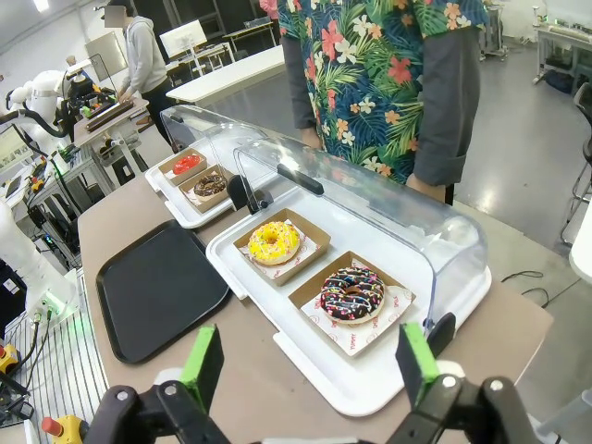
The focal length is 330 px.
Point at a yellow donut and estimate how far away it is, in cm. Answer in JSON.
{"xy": [274, 244], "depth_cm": 59.8}
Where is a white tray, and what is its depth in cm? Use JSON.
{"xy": [358, 384], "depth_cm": 39.8}
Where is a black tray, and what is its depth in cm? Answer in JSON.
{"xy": [159, 287], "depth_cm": 64.0}
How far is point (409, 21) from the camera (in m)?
0.463
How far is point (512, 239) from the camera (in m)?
1.436
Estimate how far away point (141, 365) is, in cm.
50.1
